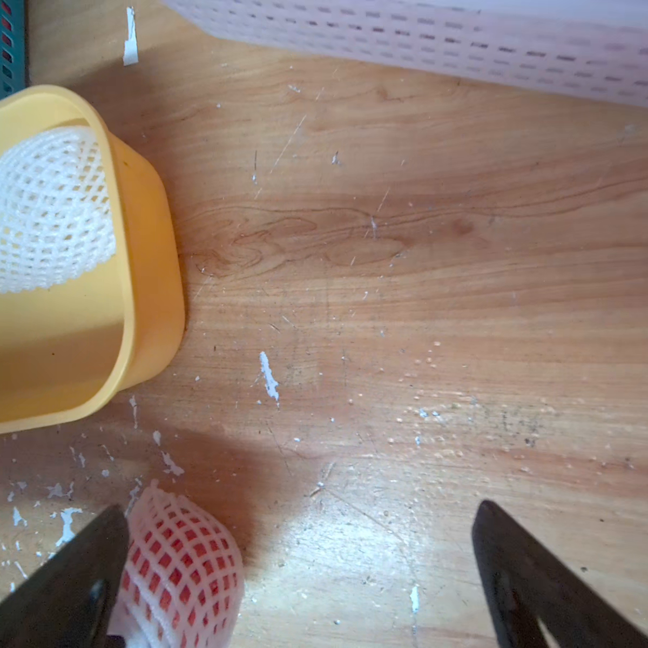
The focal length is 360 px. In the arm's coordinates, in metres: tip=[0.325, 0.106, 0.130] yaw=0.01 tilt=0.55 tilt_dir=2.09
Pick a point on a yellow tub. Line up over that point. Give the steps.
Yellow tub: pixel (142, 224)
Going straight down, the gripper lands at: (364, 414)
Offset right in the picture ≈ -0.114 m
Offset up in the picture ≈ 0.098 m
Picture right, in the arm's axes = (cos(yaw), sin(yaw)) = (cos(0.01), sin(0.01)) = (1.000, 0.010)
Picture up, in the arm's axes = (-sin(yaw), cos(yaw)) = (-0.010, 1.000)
Move = offset right * picture right + offset up * picture up = -0.114 * (1.000, 0.010) + 0.098 * (-0.010, 1.000) = (-0.115, 0.097) m
Goal = tip + move = (0.325, 0.106) + (-0.115, 0.097) = (0.210, 0.203) m
Distance to move = sqrt((-0.115)^2 + 0.097^2) = 0.150 m
Lined up already (within 0.02 m)? 0.150 >= 0.02, so no
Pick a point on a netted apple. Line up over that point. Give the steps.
Netted apple: pixel (188, 555)
Going straight down, the gripper lands at: (364, 414)
Offset right in the picture ≈ -0.088 m
Offset up in the picture ≈ -0.066 m
Picture right, in the arm's axes = (cos(yaw), sin(yaw)) = (cos(0.01), sin(0.01)) = (1.000, 0.010)
Picture up, in the arm's axes = (-sin(yaw), cos(yaw)) = (-0.010, 1.000)
Move = offset right * picture right + offset up * picture up = -0.088 * (1.000, 0.010) + (-0.066) * (-0.010, 1.000) = (-0.087, -0.067) m
Goal = tip + move = (0.325, 0.106) + (-0.087, -0.067) = (0.238, 0.039) m
Distance to move = sqrt((-0.087)^2 + (-0.067)^2) = 0.110 m
Lined up already (within 0.02 m)? 0.110 >= 0.02, so no
